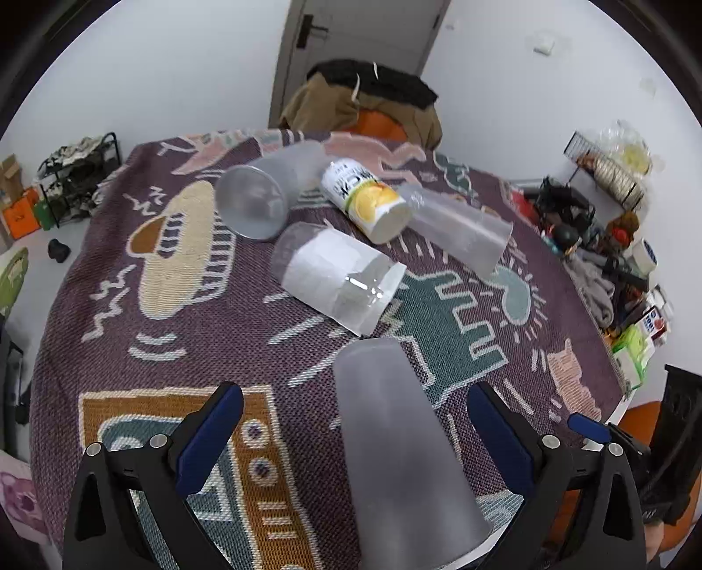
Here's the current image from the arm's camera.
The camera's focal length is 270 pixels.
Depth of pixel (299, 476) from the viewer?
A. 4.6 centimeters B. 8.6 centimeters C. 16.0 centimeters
C. 16.0 centimeters
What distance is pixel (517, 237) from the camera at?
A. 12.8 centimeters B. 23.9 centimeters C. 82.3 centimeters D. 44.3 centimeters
D. 44.3 centimeters
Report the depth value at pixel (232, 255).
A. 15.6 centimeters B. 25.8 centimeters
B. 25.8 centimeters
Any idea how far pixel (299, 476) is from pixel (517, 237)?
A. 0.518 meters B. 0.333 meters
A. 0.518 meters
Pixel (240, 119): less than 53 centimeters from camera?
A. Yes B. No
B. No
